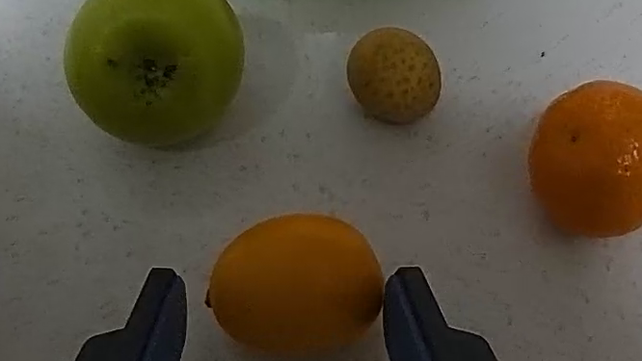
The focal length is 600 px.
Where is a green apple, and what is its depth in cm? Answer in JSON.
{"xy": [152, 56], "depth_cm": 14.7}
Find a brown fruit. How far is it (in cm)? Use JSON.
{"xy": [392, 74], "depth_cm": 16.2}
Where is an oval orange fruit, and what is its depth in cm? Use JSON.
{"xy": [296, 280], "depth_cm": 11.7}
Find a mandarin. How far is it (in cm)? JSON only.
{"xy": [604, 158], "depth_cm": 12.6}
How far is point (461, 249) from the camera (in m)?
0.150
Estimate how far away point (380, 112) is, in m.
0.168
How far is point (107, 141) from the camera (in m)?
0.179
